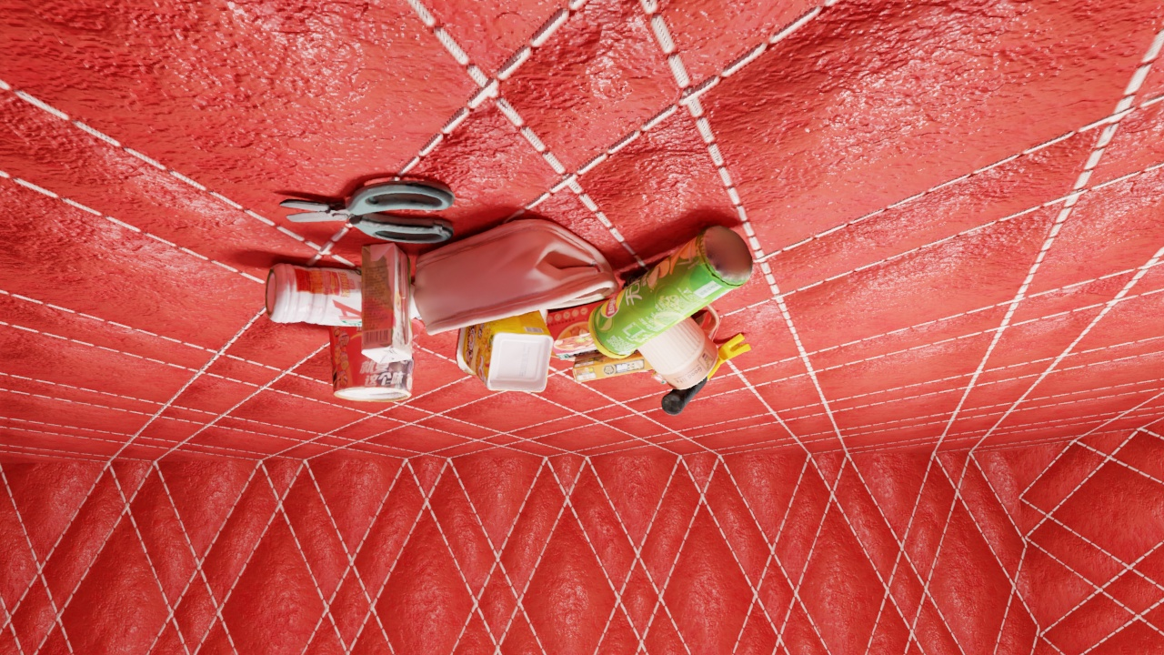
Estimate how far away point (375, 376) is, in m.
1.143
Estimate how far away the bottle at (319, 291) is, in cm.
98.9
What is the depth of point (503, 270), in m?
0.906
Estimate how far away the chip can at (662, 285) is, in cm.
93.3
